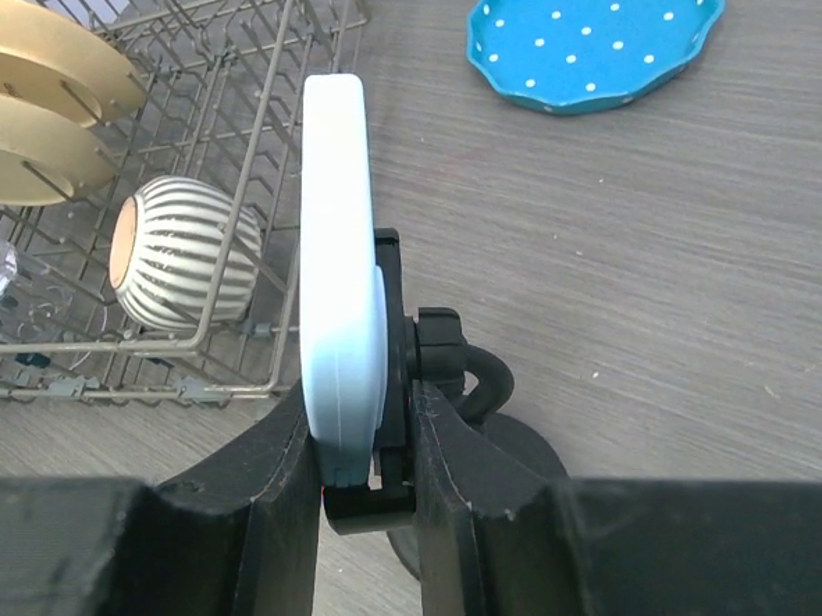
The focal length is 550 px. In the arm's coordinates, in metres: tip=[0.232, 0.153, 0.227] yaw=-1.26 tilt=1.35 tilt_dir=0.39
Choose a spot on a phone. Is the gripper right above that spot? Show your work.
Phone: pixel (338, 257)
Spot straight below the gripper: (483, 505)
Offset right in the picture ≈ 0.016 m, after correcting for the viewing angle (in raw pixels, the point is left of the landing spot)
Offset up in the picture ≈ 0.000 m
Picture right, in the arm's axes = (cos(yaw), sin(yaw)) = (cos(-1.26), sin(-1.26)) = (0.306, -0.952)
Picture up, in the arm's axes = (-sin(yaw), cos(yaw)) = (0.952, 0.306)
Move = offset right * picture right + offset up * picture up = 0.016 * (0.306, -0.952) + 0.000 * (0.952, 0.306) = (0.005, -0.015) m
Goal = tip + move = (0.232, 0.153) + (0.005, -0.015) = (0.237, 0.138) m
Distance to move = sqrt(0.005^2 + (-0.015)^2) = 0.016 m
Lined up (within 0.02 m)? 0.016 < 0.02, so yes
